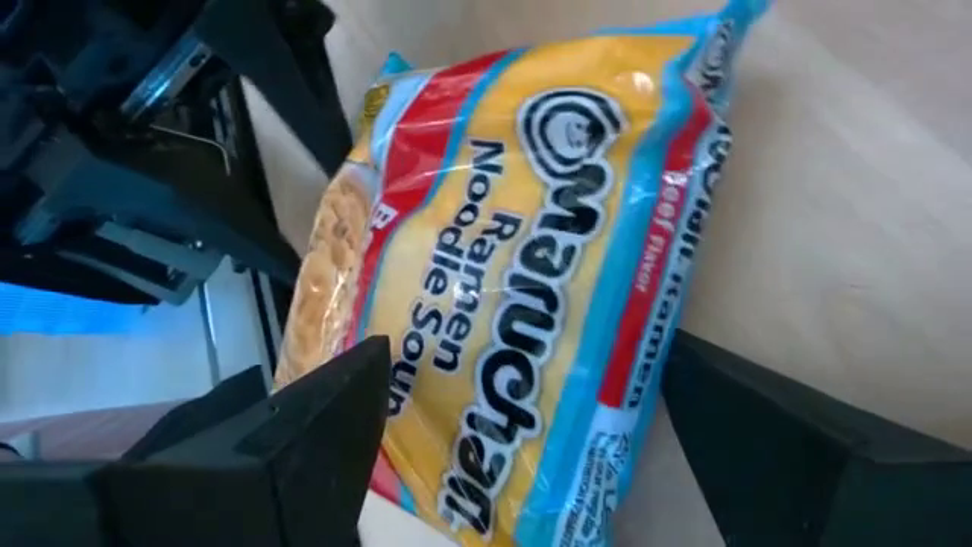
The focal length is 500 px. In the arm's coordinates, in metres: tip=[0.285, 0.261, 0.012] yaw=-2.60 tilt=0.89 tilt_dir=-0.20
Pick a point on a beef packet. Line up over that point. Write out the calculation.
Beef packet: at (515, 289)
Spot straight below the gripper: (534, 358)
Error right in the picture ≈ 0.009 m (as if seen from straight overhead; perspective puts the point's pixel left of the landing spot)
Error up in the picture ≈ 0.012 m
Picture right, in the arm's axes = (cos(yaw), sin(yaw)) = (cos(-2.60), sin(-2.60)) = (-0.857, -0.516)
Picture up, in the arm's axes = (-sin(yaw), cos(yaw)) = (0.516, -0.857)
Move = error right × picture right + error up × picture up = 0.009 × (-0.857, -0.516) + 0.012 × (0.516, -0.857) = (-0.002, -0.015) m
Target = tip + move = (0.285, 0.261) + (-0.002, -0.015) = (0.283, 0.246) m
Distance to move = √((-0.002)² + (-0.015)²) = 0.015 m
Lined up before moving (within 0.02 m)? 0.015 < 0.02, so yes
